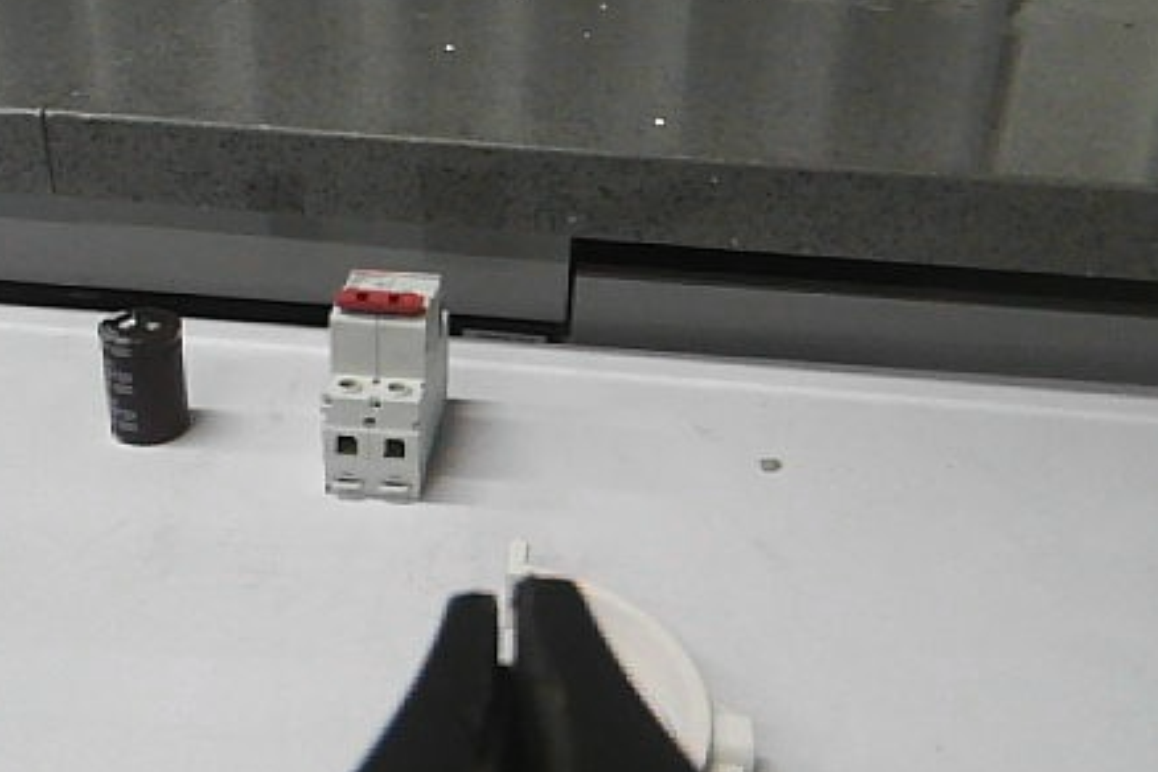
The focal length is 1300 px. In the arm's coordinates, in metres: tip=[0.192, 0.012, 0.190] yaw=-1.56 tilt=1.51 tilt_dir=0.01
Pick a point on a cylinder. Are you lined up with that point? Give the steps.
Cylinder: pixel (138, 337)
Where the gripper would land if lowered vertically: below the picture
Error right in the picture ≈ -0.143 m
Error up in the picture ≈ 0.355 m
Picture right, in the arm's axes = (cos(yaw), sin(yaw)) = (cos(-1.56), sin(-1.56)) = (0.011, -1.000)
Picture up, in the arm's axes = (-sin(yaw), cos(yaw)) = (1.000, 0.011)
Move = error right × picture right + error up × picture up = -0.143 × (0.011, -1.000) + 0.355 × (1.000, 0.011) = (0.353, 0.147) m
Goal = tip + move = (0.192, 0.012) + (0.353, 0.147) = (0.545, 0.159) m
Distance to move = √(0.353² + 0.147²) = 0.382 m
Lined up (within 0.02 m)? 0.382 ≥ 0.02, so no
